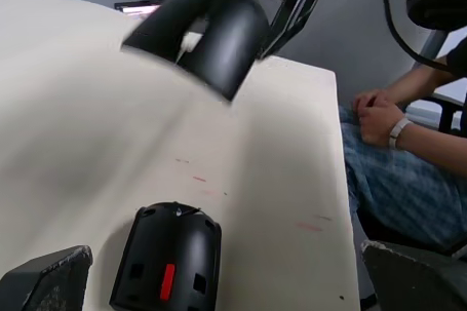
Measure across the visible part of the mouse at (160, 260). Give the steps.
Real span ≈ 5.6 cm
Opposite edges: (123, 254), (219, 271)
Apparent span = √((219 − 123)² + (271 − 254)²) = 97 px
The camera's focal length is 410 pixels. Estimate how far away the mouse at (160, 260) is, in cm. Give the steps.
Depth = focal length × real span / apparent span = 410 × 5.6 / 97 = 23.7 cm
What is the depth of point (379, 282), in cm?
9.4
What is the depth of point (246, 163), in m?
0.381
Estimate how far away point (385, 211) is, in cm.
98.4
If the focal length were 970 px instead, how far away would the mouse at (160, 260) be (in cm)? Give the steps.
Depth = focal length × real span / apparent span = 970 × 5.6 / 97 = 56.0 cm
